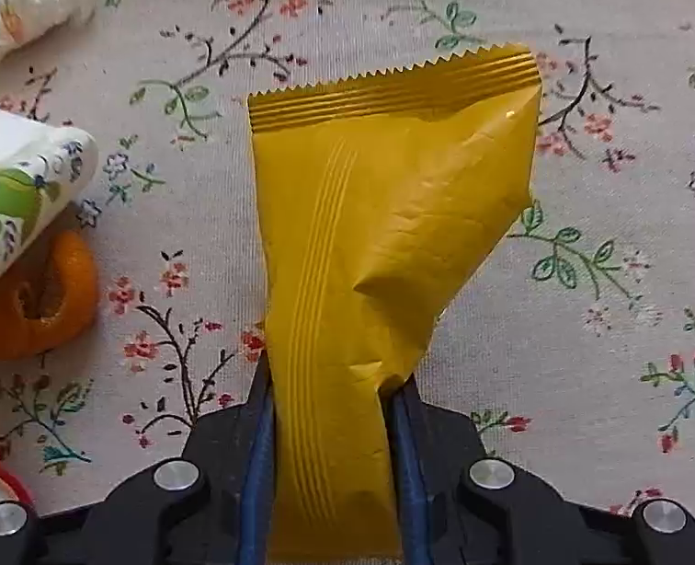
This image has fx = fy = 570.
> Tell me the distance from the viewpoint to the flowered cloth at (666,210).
16.0 centimeters
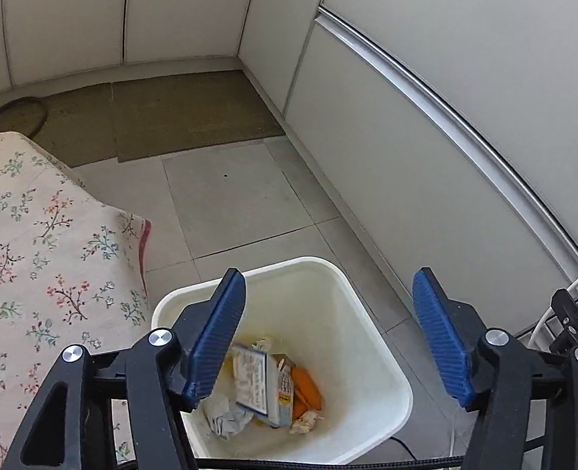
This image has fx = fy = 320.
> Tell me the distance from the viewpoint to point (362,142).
58.5 centimeters
